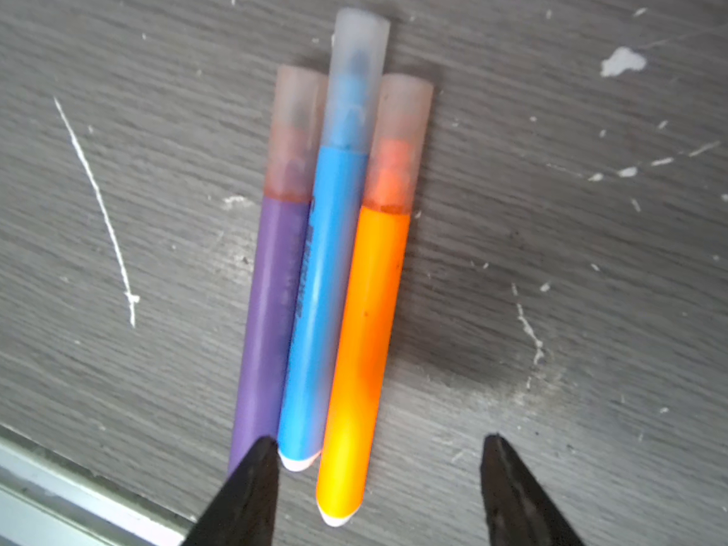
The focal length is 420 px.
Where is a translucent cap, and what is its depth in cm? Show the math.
Pixel: (403, 114)
Edge pixels: (373, 140), (422, 148)
Apparent span = sqrt((422 - 373)^2 + (148 - 140)^2) = 50 px
Actual span ≈ 1.4 cm
Distance from the camera = focal length * actual span / apparent span = 420 * 1.4 / 50 = 11.8 cm
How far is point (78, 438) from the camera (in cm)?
16.5
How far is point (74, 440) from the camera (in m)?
0.166
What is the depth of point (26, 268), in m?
0.159
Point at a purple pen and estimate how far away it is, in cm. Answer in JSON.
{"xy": [298, 83], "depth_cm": 11.8}
